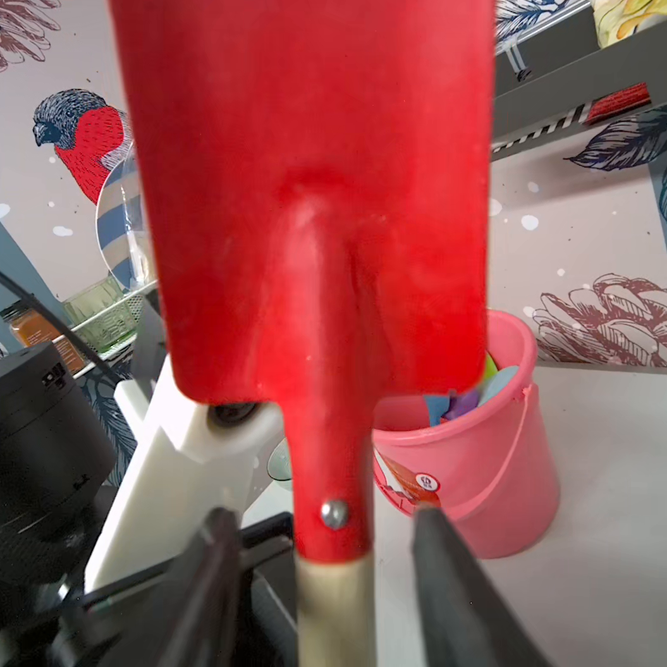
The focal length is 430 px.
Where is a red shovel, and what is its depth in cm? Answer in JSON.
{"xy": [306, 27], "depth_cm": 7.6}
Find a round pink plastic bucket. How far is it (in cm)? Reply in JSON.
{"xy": [474, 465], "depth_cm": 37.6}
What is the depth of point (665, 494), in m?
0.414
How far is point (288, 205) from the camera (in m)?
0.083
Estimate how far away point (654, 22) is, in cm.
32.4
